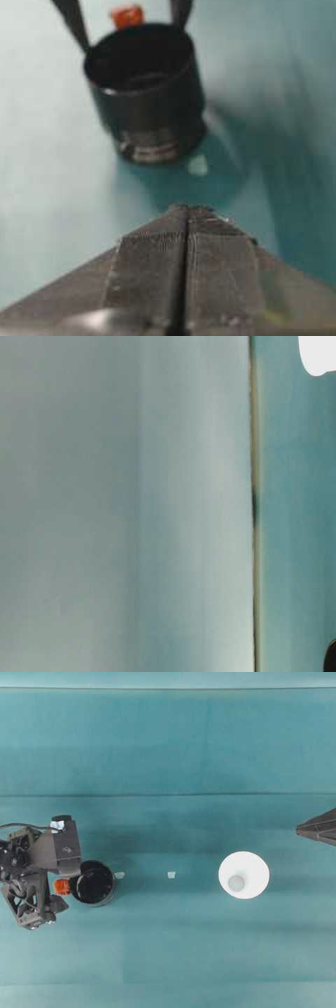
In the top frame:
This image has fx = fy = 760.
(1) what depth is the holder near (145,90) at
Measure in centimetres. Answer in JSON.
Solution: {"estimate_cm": 45}
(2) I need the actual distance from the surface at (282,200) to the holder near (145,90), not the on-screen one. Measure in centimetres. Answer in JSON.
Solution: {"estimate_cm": 10}
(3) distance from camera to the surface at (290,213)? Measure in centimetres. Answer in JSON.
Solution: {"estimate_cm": 44}
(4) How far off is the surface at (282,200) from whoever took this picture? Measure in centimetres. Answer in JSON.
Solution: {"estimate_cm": 45}
